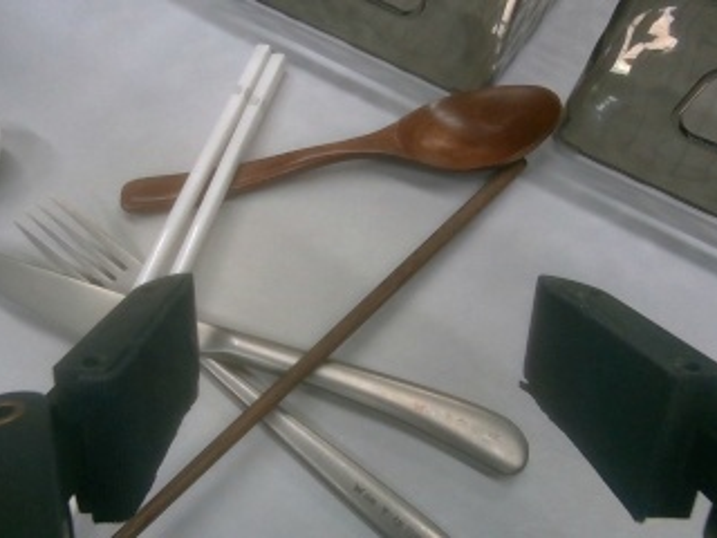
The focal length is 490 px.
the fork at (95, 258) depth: 192mm
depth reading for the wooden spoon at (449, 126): 200mm
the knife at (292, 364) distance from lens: 171mm
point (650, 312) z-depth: 186mm
